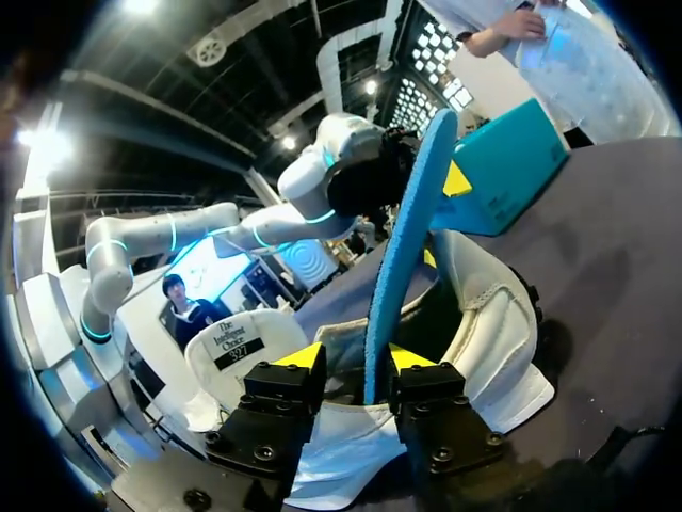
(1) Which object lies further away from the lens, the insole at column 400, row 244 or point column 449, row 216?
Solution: point column 449, row 216
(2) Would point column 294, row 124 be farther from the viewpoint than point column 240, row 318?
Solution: yes
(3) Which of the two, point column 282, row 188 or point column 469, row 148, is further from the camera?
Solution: point column 282, row 188
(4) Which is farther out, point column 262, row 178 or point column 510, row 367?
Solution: point column 262, row 178
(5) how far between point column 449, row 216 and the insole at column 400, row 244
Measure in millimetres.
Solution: 350 mm
